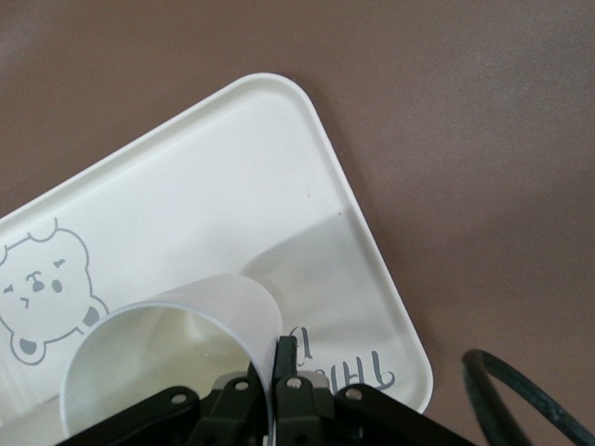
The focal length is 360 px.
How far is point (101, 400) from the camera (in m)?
0.139
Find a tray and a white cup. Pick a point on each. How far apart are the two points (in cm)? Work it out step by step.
Tray: pixel (234, 188), depth ≈ 22.3 cm
White cup: pixel (199, 332), depth ≈ 20.3 cm
Offset across the image ≈ 8.5 cm
Depth offset = 22.3 - 20.3 = 2.0 cm
Total distance = √(offset across the image² + depth offset²) = √(8.5² + 2.0²) = 8.7 cm
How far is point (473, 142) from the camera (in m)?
0.195
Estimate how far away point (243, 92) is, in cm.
21.2
